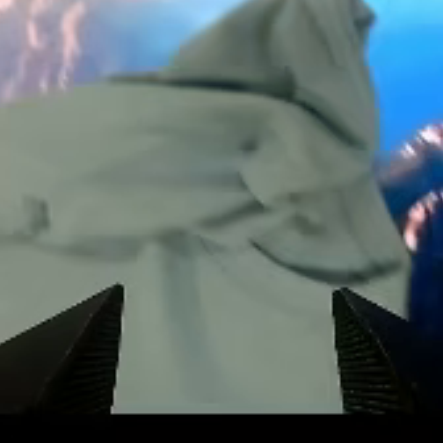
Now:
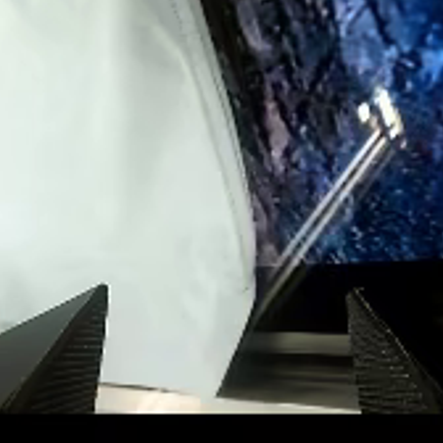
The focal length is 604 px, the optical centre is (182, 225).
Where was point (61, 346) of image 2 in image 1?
on the gripper
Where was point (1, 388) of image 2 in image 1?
on the gripper
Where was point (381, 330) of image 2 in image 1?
on the gripper
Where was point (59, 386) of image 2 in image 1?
on the gripper
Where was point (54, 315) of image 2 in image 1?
on the gripper
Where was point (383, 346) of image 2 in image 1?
on the gripper
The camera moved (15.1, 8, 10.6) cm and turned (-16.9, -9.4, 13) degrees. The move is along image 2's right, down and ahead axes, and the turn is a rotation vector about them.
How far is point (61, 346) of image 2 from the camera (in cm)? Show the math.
Same point in image 1: it moves with the camera, so can't triangulate
Estimated depth ≈ 13.9 cm
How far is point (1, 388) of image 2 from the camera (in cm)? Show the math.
Same point in image 1: it moves with the camera, so can't triangulate
Estimated depth ≈ 11.7 cm
